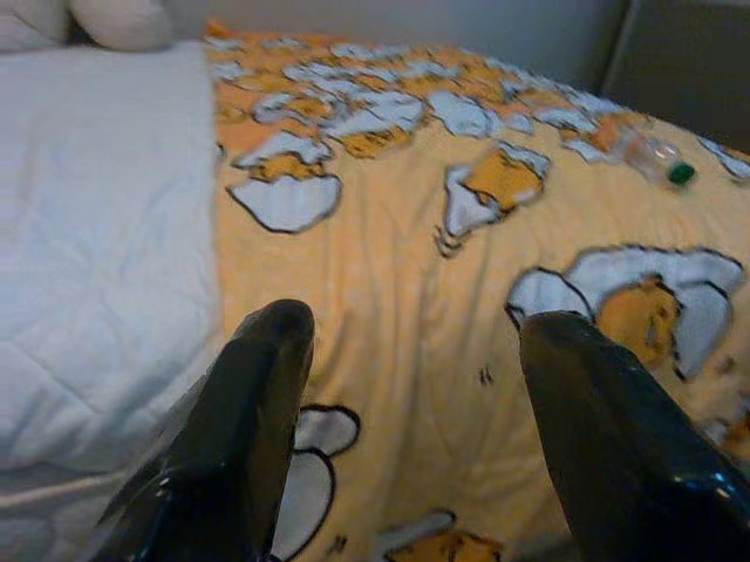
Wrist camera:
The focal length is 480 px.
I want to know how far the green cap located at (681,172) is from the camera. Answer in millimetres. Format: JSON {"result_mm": 626}
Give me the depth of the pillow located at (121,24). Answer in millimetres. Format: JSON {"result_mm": 1107}
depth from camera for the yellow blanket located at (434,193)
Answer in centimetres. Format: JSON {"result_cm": 55.5}
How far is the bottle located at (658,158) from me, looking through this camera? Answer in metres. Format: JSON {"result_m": 0.657}
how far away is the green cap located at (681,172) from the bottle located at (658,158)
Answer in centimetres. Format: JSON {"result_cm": 4.2}
